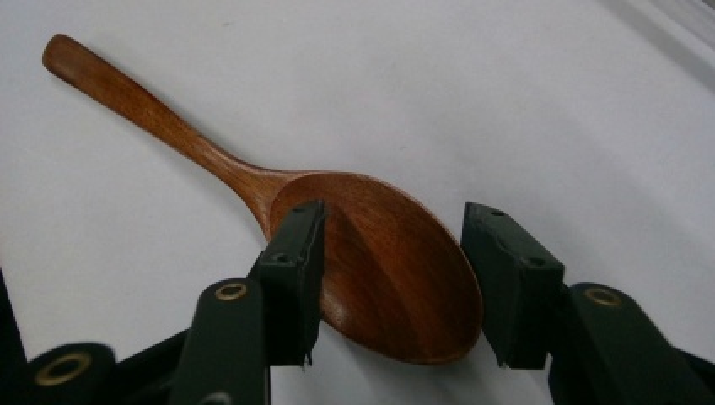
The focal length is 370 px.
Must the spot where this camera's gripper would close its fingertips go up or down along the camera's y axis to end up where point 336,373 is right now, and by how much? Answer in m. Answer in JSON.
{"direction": "down", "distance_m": 0.039}

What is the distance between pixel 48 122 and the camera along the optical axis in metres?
0.14

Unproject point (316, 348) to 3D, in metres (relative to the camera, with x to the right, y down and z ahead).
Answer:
(-0.011, 0.039, 0.099)

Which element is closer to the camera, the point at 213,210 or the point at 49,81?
the point at 213,210

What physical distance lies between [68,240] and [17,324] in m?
0.03

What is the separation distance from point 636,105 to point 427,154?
2.88 inches

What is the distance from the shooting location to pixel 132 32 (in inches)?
5.98

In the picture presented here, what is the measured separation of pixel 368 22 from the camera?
0.14 m

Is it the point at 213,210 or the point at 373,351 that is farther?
the point at 213,210

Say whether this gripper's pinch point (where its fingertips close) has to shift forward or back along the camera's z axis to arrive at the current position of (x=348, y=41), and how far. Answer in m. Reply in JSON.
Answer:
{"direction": "forward", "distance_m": 0.029}

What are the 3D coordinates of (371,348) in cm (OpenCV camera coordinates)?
(0.4, 3.6, 9.2)

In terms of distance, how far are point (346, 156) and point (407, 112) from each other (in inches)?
1.06

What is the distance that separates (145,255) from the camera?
0.386ft

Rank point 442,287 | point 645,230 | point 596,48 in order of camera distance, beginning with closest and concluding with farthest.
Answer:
point 442,287 → point 645,230 → point 596,48

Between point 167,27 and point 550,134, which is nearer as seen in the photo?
point 550,134

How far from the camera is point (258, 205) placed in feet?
0.33

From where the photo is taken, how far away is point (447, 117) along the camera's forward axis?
0.416ft

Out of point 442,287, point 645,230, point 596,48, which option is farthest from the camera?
point 596,48

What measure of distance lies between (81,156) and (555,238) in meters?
0.17

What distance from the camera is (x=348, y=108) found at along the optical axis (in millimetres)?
131

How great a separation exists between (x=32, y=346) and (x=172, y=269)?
4.6cm

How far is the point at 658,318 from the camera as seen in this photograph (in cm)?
10.0

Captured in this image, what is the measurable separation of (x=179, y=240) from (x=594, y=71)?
0.15 metres

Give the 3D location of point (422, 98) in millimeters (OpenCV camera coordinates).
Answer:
(23, -37, 130)

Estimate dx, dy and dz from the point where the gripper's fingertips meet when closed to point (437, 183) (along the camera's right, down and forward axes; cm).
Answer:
(1.7, -1.5, 0.7)

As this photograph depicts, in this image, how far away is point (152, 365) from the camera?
6.2cm

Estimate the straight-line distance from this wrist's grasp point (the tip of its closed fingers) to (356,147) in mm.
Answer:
32
